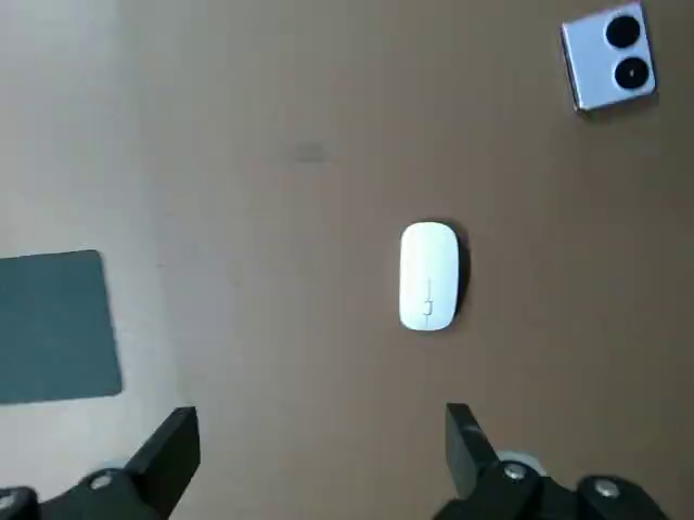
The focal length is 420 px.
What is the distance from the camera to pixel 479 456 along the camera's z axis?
107mm

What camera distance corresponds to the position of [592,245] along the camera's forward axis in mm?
431

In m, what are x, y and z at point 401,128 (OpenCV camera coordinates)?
(0.054, -0.135, 0.425)

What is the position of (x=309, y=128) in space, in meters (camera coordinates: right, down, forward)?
(-0.040, -0.136, 0.427)

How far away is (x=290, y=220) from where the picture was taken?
437 mm

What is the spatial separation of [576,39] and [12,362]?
682 millimetres

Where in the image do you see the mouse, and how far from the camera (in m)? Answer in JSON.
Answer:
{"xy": [429, 273], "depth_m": 0.418}

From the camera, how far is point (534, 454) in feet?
1.494

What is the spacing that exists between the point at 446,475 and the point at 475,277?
22.1 centimetres

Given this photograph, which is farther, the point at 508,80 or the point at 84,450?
the point at 84,450

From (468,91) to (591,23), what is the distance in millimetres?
131

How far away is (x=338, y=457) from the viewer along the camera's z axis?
0.462 m

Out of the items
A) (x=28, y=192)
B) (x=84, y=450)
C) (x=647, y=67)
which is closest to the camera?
(x=647, y=67)

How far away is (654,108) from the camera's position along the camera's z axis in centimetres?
41.6

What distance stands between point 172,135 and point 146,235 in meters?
0.108

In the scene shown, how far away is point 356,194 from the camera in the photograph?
0.433m

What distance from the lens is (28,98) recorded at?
0.432 m

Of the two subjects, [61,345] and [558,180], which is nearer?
[558,180]
